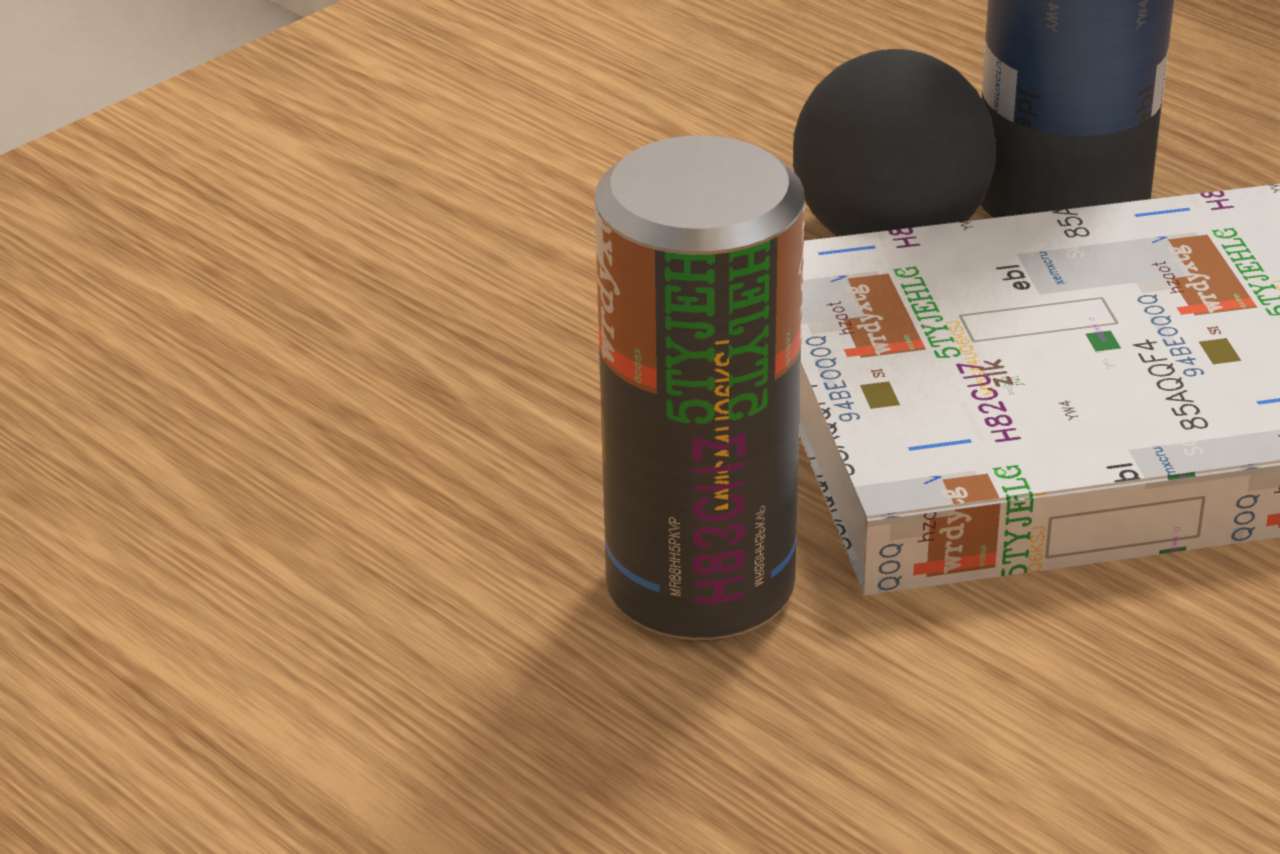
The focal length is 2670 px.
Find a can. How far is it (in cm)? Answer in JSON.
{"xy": [700, 383], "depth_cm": 67.7}
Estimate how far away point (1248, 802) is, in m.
0.681
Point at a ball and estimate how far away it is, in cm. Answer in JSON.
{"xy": [893, 145], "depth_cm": 84.5}
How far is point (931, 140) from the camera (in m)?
0.846
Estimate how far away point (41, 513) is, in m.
0.784
